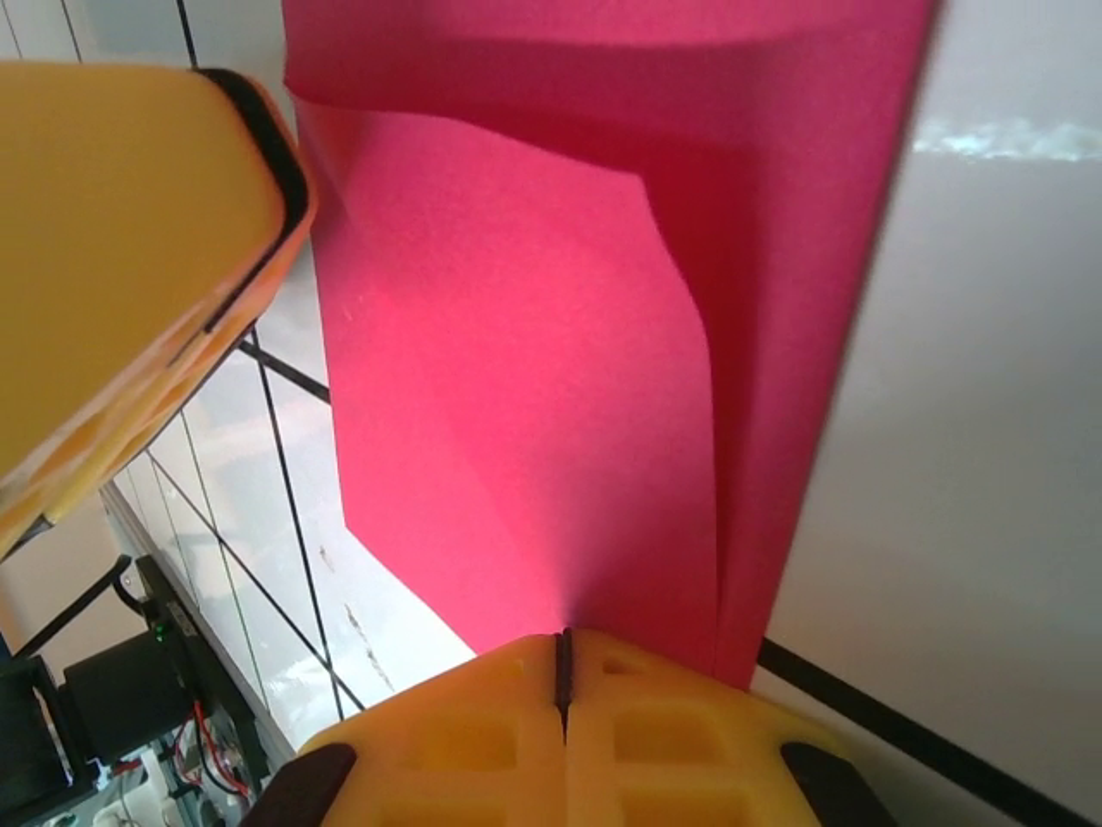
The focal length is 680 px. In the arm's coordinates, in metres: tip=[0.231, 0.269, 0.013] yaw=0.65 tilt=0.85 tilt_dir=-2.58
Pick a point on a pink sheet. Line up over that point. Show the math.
Pink sheet: pixel (598, 216)
Spot straight below the gripper: (586, 657)
Offset right in the image ~ 0.004 m
Offset up in the image ~ 0.060 m
Image right, in the arm's axes = (cos(yaw), sin(yaw)) = (cos(0.65), sin(0.65)) = (0.796, 0.605)
Image up, in the arm's axes = (-sin(yaw), cos(yaw)) = (-0.605, 0.796)
Move = offset right * image right + offset up * image up = 0.004 * (0.796, 0.605) + 0.060 * (-0.605, 0.796) = (-0.033, 0.050) m
New position = tip + move = (0.231, 0.269) + (-0.033, 0.050) = (0.198, 0.319) m
Length of the move = sqrt((-0.033)**2 + 0.050**2) = 0.060 m
Lined up to begin with (within 0.02 m)? 0.060 >= 0.02, so no
